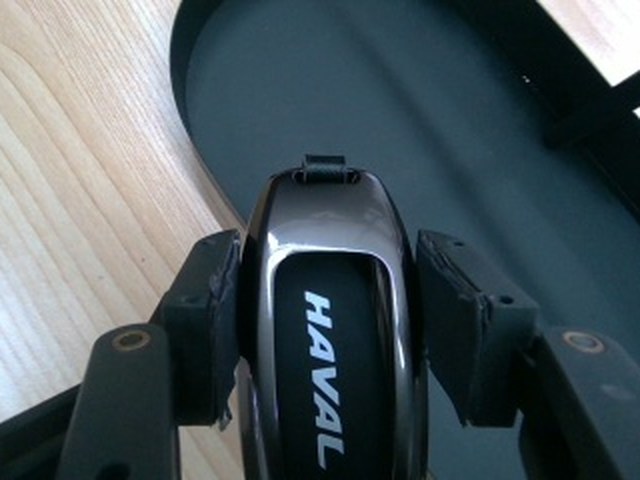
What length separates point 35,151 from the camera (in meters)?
0.178

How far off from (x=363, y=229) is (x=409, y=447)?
0.043 m

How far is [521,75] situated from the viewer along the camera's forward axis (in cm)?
21.3

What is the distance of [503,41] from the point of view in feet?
0.690

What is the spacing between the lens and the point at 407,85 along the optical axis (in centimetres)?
20.6

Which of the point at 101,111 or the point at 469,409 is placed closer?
the point at 469,409

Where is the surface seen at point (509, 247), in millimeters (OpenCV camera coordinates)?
(83, 3, 198)

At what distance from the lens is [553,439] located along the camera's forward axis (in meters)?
0.064

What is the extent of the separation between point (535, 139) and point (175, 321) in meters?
0.196

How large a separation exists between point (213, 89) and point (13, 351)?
137mm

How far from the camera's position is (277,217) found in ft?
0.304

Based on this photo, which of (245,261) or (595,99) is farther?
(595,99)

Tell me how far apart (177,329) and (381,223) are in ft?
0.155

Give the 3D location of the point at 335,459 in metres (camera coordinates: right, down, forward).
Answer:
(0.003, 0.041, 0.082)

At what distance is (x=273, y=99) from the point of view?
0.196m

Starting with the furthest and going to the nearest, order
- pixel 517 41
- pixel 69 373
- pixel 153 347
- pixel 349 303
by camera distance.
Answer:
pixel 517 41
pixel 69 373
pixel 349 303
pixel 153 347

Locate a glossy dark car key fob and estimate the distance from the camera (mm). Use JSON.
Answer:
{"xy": [329, 331], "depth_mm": 86}

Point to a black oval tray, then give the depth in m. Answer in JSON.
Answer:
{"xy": [487, 129], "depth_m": 0.207}

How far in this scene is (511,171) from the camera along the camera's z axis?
20.5cm
